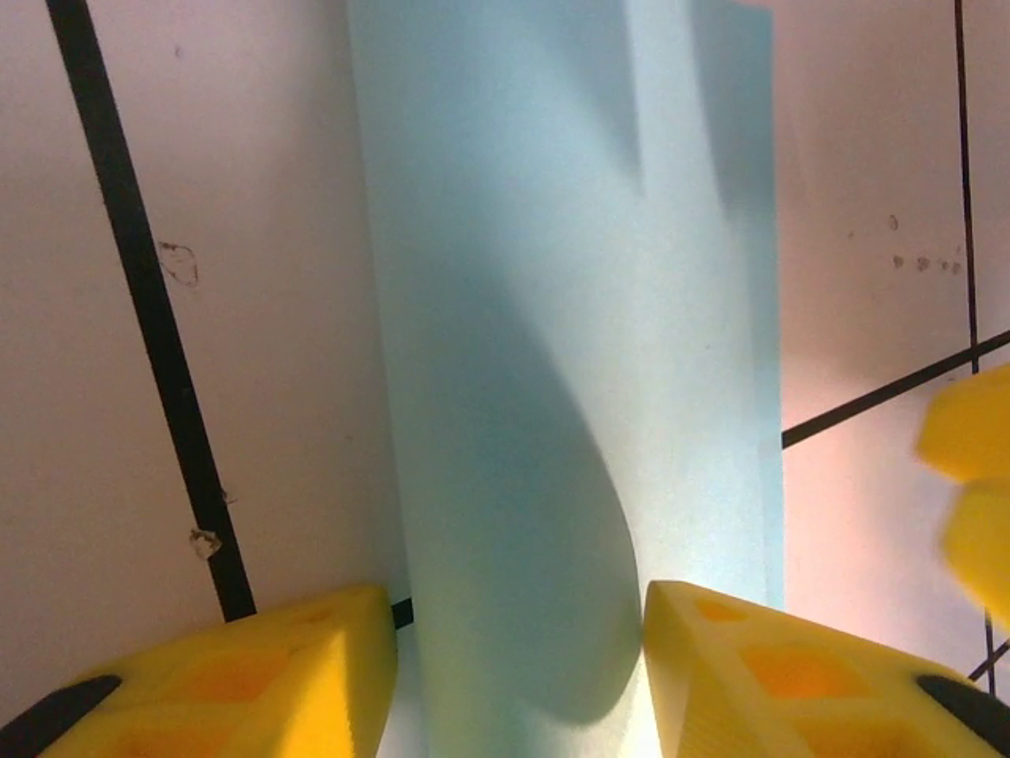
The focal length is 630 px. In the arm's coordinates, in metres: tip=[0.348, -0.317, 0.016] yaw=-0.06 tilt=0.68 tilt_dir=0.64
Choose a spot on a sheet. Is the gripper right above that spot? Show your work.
Sheet: at (568, 316)
Going straight down, the gripper lands at: (503, 605)
Error right in the image ≈ 0.013 m
Error up in the image ≈ 0.045 m
Image right, in the arm's axes = (cos(yaw), sin(yaw)) = (cos(-0.06), sin(-0.06)) = (0.998, -0.060)
Image up, in the arm's axes = (-sin(yaw), cos(yaw)) = (0.060, 0.998)
Move = error right × image right + error up × image up = 0.013 × (0.998, -0.060) + 0.045 × (0.060, 0.998) = (0.016, 0.044) m
Goal = tip + move = (0.348, -0.317) + (0.016, 0.044) = (0.364, -0.273) m
Length of the move = √(0.016² + 0.044²) = 0.047 m
Lined up (within 0.02 m)? 0.047 ≥ 0.02, so no
